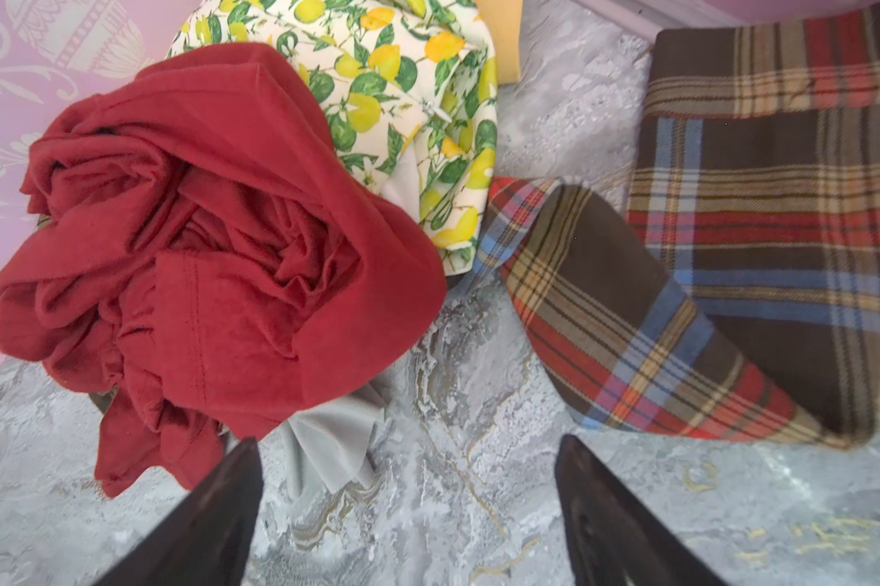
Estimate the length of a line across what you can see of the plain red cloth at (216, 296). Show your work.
Actual size ≈ 22.6 cm
Edge pixels: (74, 104), (299, 409)
Size in pixels = √((299 - 74)² + (409 - 104)²) = 379 px
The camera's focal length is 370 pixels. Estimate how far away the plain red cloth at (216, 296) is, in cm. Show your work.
Depth = focal length × actual size / size in pixels = 370 × 22.6 / 379 = 22.1 cm
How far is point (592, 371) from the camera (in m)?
0.172
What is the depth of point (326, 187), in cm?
15.1
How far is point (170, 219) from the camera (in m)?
0.226
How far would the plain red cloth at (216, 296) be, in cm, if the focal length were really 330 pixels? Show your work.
Depth = focal length × actual size / size in pixels = 330 × 22.6 / 379 = 19.7 cm
